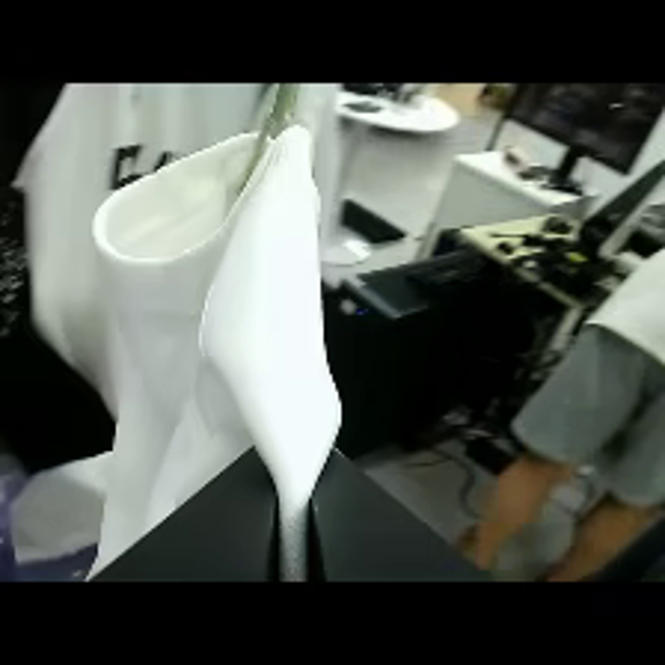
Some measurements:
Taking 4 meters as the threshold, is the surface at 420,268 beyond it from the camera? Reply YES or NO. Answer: NO
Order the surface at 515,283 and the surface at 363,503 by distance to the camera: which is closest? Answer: surface at 363,503
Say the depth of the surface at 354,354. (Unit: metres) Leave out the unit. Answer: 2.31
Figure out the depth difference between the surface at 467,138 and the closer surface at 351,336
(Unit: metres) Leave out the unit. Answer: 2.27
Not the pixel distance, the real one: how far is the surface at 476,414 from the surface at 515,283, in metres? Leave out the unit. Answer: 0.62
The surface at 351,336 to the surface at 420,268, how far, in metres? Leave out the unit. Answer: 0.40
